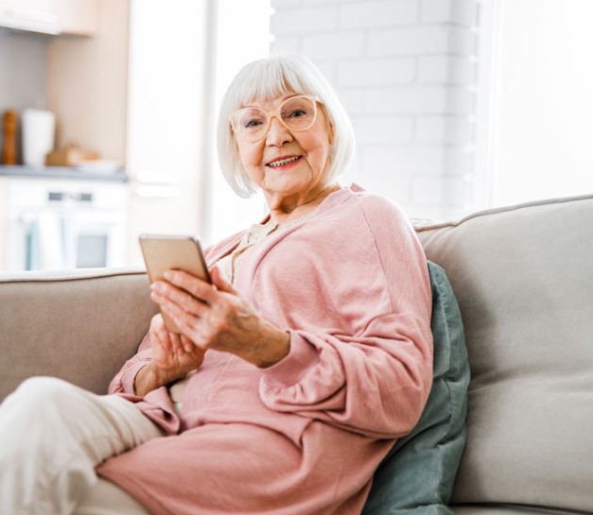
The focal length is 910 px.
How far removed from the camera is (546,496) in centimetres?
130

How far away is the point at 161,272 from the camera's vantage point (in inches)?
48.4

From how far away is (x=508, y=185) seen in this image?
313cm

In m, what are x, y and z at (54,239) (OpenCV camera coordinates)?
(-1.05, -0.08, 3.95)

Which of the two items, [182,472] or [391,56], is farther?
[391,56]

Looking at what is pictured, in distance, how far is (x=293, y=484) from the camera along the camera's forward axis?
1.18m

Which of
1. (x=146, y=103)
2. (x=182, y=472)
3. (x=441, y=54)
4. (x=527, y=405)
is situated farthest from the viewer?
(x=146, y=103)

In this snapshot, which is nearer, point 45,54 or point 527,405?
point 527,405

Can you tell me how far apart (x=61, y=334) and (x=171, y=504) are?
0.51 m

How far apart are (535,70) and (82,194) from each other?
2.08 m

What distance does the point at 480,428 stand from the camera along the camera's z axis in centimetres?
139

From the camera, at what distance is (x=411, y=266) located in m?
1.37

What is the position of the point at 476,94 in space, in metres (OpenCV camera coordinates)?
(0.64, -0.58, 3.24)

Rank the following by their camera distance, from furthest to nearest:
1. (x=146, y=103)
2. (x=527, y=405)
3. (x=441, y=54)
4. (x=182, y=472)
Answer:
(x=146, y=103) > (x=441, y=54) > (x=527, y=405) > (x=182, y=472)

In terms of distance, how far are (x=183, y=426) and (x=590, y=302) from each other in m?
0.64

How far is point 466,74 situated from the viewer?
10.7ft

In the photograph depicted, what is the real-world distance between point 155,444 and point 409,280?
17.5 inches

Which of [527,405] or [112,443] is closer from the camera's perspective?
[112,443]

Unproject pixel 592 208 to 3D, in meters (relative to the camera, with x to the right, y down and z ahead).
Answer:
(0.46, -0.08, 1.41)

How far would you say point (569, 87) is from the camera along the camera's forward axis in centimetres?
299

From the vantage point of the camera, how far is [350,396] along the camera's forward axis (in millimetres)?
1206

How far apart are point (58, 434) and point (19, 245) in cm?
302

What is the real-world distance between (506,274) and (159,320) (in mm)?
552
